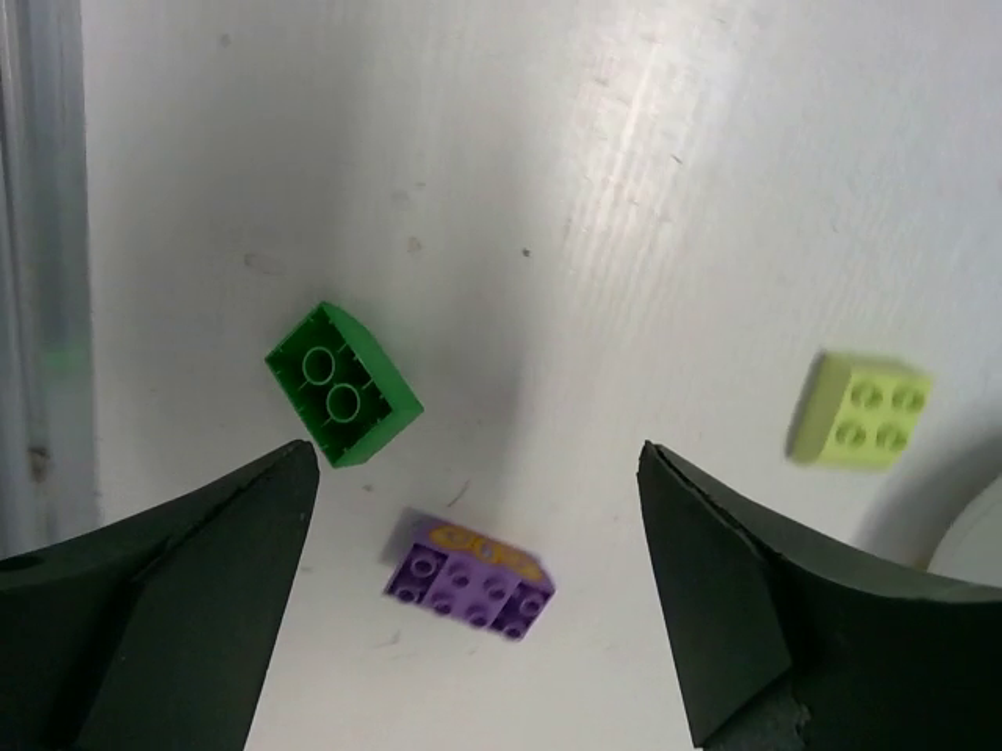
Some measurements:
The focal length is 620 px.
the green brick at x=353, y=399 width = 1.4 in
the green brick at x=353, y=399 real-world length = 2.0 in
